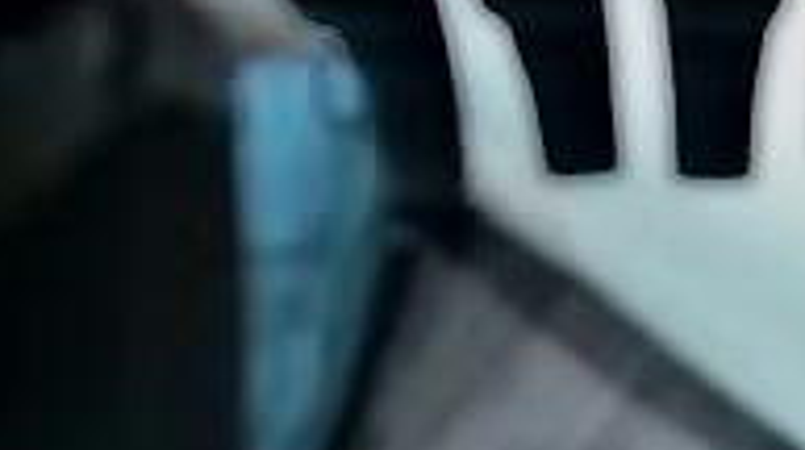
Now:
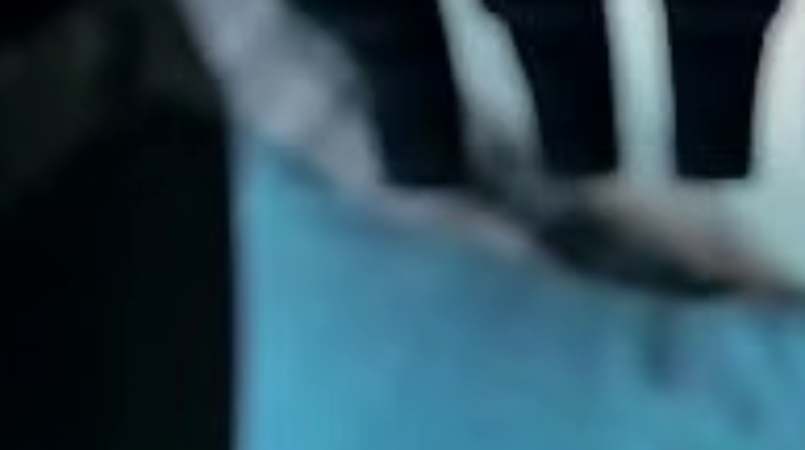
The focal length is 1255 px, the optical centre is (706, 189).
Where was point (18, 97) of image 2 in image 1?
on the gripper
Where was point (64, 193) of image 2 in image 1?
on the gripper
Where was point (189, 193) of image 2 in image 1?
on the gripper
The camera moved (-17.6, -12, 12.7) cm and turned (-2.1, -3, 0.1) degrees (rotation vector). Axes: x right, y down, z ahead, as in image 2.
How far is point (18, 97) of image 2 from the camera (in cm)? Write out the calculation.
In image 1: it moves with the camera, so can't triangulate
Depth ≈ 6.7 cm
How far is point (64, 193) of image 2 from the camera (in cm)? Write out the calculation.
In image 1: it moves with the camera, so can't triangulate
Depth ≈ 7.1 cm
